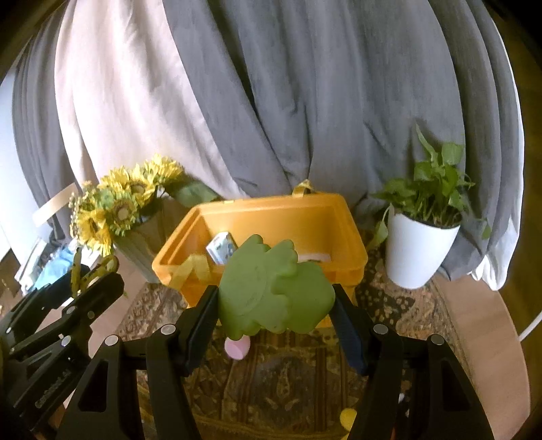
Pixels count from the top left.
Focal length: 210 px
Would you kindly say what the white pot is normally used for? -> Holding a plant
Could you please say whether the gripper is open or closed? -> Partly open, around a green object
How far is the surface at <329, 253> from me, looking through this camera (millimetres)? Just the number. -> 429
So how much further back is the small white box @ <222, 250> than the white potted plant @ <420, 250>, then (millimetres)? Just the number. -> 123
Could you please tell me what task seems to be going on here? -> The gripper seems to be moving a green object into or out of a bin.
